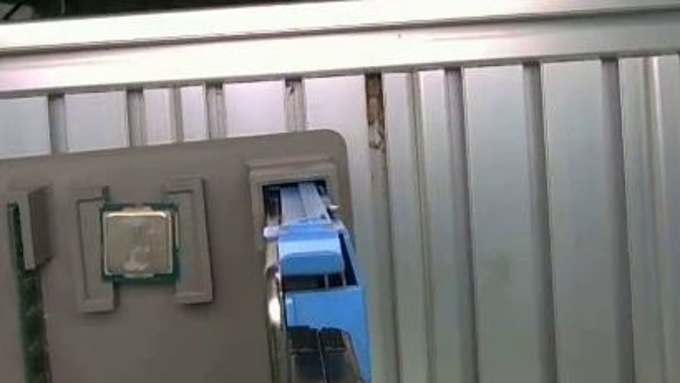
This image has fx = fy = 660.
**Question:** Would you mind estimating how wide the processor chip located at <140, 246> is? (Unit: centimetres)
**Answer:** roughly 3.5 centimetres

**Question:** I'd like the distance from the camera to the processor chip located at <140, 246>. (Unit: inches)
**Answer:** roughly 12.1 inches

